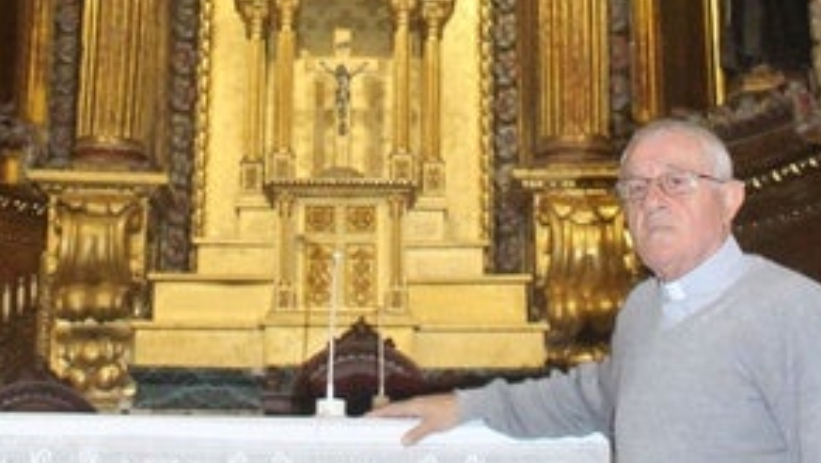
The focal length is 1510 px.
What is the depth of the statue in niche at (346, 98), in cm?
819.5
